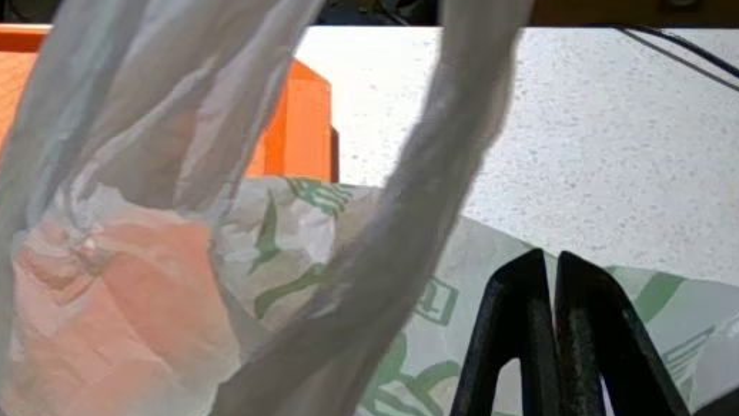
I want to know how far the spot at (588, 100) is from the camera. 63.1 cm.
Which would the camera see as farther away: the spot at (575, 170) or the spot at (696, 52)? The spot at (696, 52).
which is deeper the spot at (591, 230) or the spot at (609, 67) The spot at (609, 67).
In this picture, how far from the camera is the spot at (698, 248)? 52.6 cm.
